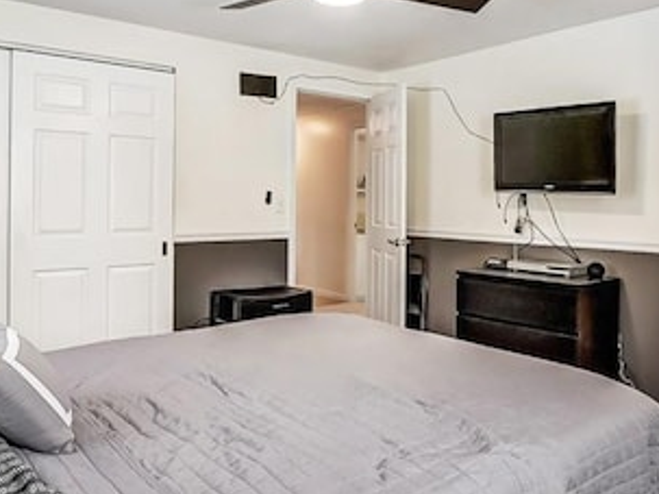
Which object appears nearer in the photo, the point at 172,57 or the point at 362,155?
the point at 172,57

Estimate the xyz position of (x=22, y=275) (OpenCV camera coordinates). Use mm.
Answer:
(-1760, 149, 3798)

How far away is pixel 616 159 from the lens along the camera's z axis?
372 centimetres

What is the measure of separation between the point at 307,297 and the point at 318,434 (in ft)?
9.43

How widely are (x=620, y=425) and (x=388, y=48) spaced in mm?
3488

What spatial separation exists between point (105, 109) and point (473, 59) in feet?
8.57

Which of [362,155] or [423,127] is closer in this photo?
[423,127]

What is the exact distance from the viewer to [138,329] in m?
4.21

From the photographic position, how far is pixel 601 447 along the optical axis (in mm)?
1584

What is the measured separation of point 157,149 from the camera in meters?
4.19

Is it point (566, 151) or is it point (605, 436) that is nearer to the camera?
point (605, 436)

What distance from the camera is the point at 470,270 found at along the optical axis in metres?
4.19

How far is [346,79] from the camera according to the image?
200 inches

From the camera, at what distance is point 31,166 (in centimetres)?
378

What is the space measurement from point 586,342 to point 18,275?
3.30 meters

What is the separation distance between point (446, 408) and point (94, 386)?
3.54 feet

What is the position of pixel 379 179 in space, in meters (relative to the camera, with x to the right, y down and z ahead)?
(0.41, -0.55, 4.99)

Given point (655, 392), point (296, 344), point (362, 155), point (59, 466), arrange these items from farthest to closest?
point (362, 155)
point (655, 392)
point (296, 344)
point (59, 466)

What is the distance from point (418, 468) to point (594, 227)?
3021 millimetres

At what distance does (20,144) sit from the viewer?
12.3 ft

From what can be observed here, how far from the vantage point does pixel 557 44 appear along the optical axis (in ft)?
13.2

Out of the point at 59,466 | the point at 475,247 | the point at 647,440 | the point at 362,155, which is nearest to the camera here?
the point at 59,466

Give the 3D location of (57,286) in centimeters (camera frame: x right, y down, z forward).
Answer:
(-161, 22, 392)
